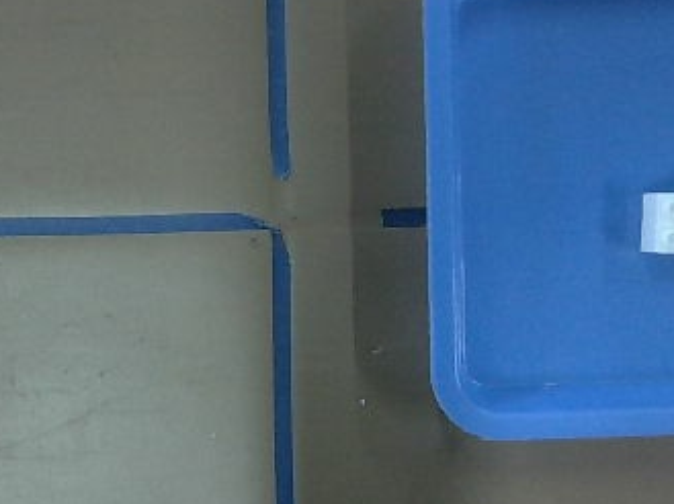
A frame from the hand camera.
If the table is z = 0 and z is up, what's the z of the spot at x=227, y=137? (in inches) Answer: 0.0 inches
